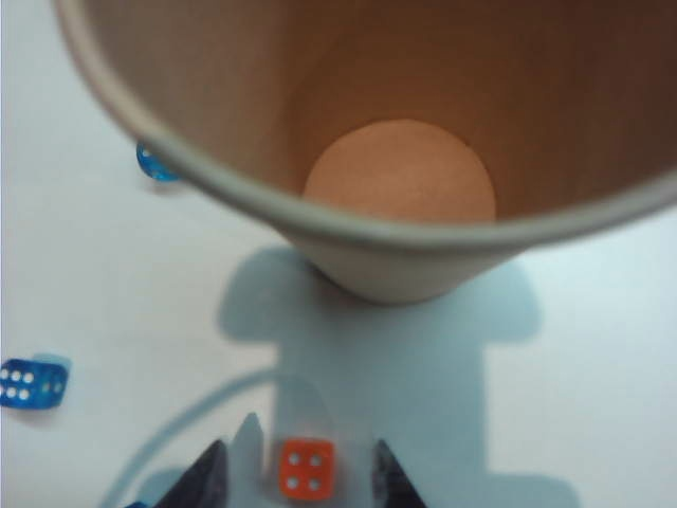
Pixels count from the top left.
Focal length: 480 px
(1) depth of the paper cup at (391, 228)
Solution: 3.7 cm
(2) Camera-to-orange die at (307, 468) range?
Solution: 10.7 cm
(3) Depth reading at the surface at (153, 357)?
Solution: 12.8 cm
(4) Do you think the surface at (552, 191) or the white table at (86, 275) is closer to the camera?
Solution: The surface at (552, 191)
